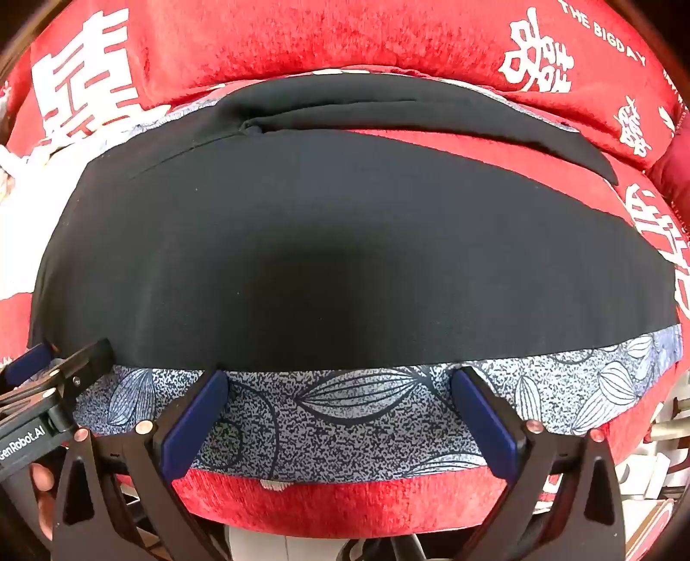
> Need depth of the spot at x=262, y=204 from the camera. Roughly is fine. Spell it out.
Thirteen centimetres.
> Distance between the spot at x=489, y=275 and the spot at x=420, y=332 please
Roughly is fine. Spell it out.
Five centimetres.
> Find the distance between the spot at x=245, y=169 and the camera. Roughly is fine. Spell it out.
Fourteen centimetres.
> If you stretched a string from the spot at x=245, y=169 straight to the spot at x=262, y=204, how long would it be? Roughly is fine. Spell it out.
Three centimetres.
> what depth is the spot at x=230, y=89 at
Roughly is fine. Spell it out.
Twenty-nine centimetres.
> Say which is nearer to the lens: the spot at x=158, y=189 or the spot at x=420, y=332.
The spot at x=420, y=332.
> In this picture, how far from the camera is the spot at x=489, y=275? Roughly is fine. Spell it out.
Twelve centimetres.
